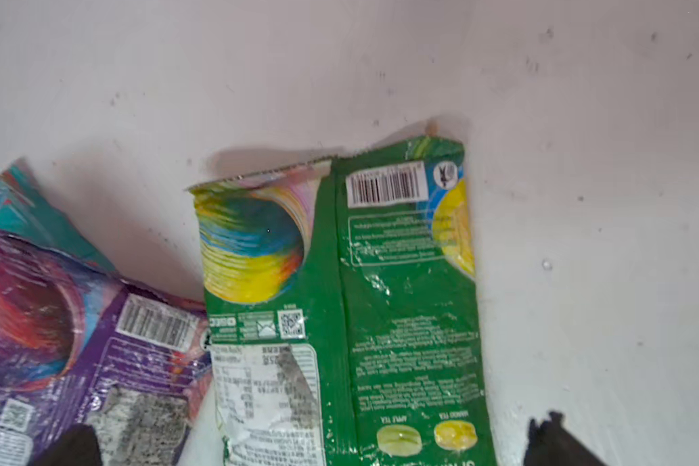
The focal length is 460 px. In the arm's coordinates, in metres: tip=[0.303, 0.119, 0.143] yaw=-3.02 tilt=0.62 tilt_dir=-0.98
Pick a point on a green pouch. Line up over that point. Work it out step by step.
Green pouch: pixel (349, 339)
Where the gripper would land: (379, 330)
Error right in the image ≈ -0.013 m
Error up in the image ≈ -0.005 m
Image right, in the arm's axes = (cos(yaw), sin(yaw)) = (cos(-3.02), sin(-3.02)) = (-0.993, -0.121)
Image up, in the arm's axes = (-sin(yaw), cos(yaw)) = (0.121, -0.993)
Move = error right × image right + error up × image up = -0.013 × (-0.993, -0.121) + (-0.005) × (0.121, -0.993) = (0.012, 0.007) m
Goal = tip + move = (0.303, 0.119) + (0.012, 0.007) = (0.315, 0.126) m
Length of the move = √(0.012² + 0.007²) = 0.014 m
Lined up already (within 0.02 m)? 0.014 < 0.02, so yes
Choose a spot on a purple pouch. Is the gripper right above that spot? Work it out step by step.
Purple pouch: pixel (48, 347)
Where the gripper would land: (379, 330)
Error right in the image ≈ -0.147 m
Error up in the image ≈ -0.009 m
Image right, in the arm's axes = (cos(yaw), sin(yaw)) = (cos(-3.02), sin(-3.02)) = (-0.993, -0.121)
Image up, in the arm's axes = (-sin(yaw), cos(yaw)) = (0.121, -0.993)
Move = error right × image right + error up × image up = -0.147 × (-0.993, -0.121) + (-0.009) × (0.121, -0.993) = (0.145, 0.027) m
Goal = tip + move = (0.303, 0.119) + (0.145, 0.027) = (0.448, 0.146) m
Length of the move = √(0.145² + 0.027²) = 0.147 m
Lined up (within 0.02 m)? 0.147 ≥ 0.02, so no
